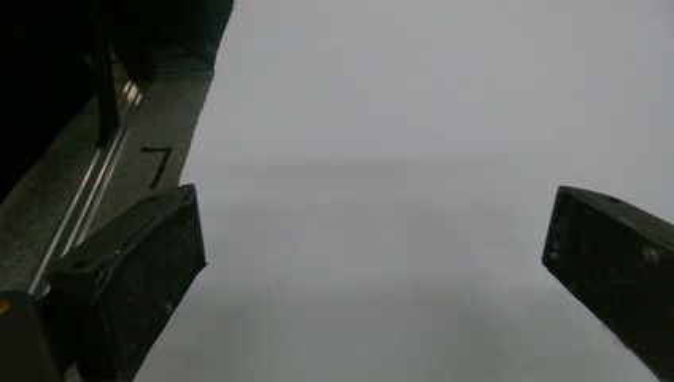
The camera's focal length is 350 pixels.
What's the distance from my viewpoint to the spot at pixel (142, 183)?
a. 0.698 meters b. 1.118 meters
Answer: b.
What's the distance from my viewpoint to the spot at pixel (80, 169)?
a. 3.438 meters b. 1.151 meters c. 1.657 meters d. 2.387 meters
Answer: b.
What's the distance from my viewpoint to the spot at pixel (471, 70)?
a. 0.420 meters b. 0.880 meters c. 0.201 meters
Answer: c.
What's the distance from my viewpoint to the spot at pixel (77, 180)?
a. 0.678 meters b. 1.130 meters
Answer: b.
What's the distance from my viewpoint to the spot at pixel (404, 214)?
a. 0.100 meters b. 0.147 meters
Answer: b.
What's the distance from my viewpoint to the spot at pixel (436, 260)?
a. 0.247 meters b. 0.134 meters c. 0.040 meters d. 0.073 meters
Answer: b.
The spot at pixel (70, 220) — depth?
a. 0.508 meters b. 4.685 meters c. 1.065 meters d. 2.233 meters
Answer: c.
